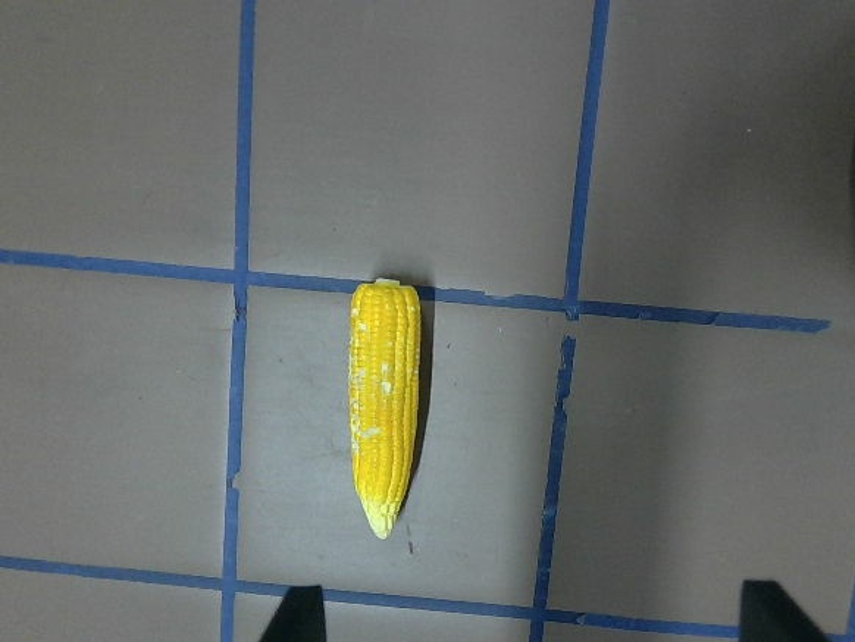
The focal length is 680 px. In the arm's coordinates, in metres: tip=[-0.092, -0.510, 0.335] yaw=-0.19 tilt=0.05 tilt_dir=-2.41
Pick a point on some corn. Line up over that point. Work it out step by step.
Corn: at (387, 309)
Where the gripper would land: (504, 368)
Gap right in the picture ~ -0.080 m
Gap up in the picture ~ 0.046 m
Picture right, in the arm's axes = (cos(yaw), sin(yaw)) = (cos(-0.19), sin(-0.19)) = (0.982, -0.189)
Picture up, in the arm's axes = (-sin(yaw), cos(yaw)) = (0.189, 0.982)
Move = gap right * picture right + gap up * picture up = -0.080 * (0.982, -0.189) + 0.046 * (0.189, 0.982) = (-0.070, 0.060) m
New position = tip + move = (-0.092, -0.510) + (-0.070, 0.060) = (-0.162, -0.450) m
Distance to move = sqrt((-0.070)**2 + 0.060**2) = 0.092 m
Lined up already (within 0.02 m)? 0.092 >= 0.02, so no
